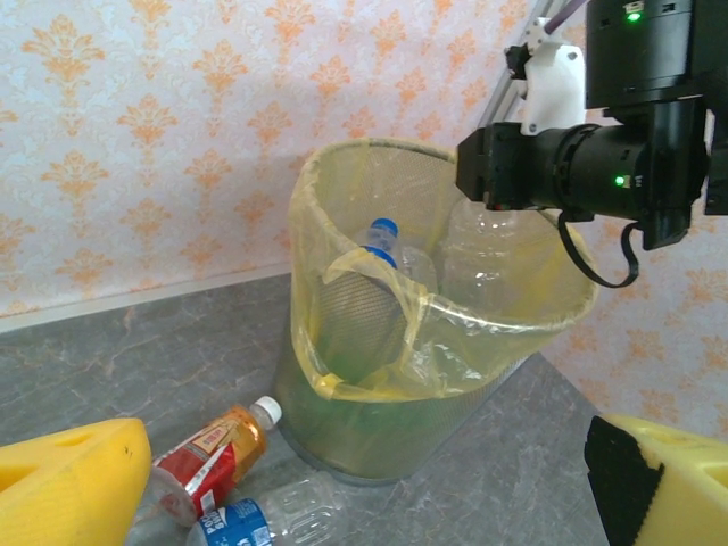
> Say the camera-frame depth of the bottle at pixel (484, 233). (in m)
approximately 0.495 m
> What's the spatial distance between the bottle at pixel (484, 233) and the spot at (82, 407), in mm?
approximately 456 mm
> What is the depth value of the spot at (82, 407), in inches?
approximately 17.5 in
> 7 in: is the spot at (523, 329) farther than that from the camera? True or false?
true
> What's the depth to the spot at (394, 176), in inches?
approximately 19.0 in
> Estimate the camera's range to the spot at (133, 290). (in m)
approximately 0.596 m
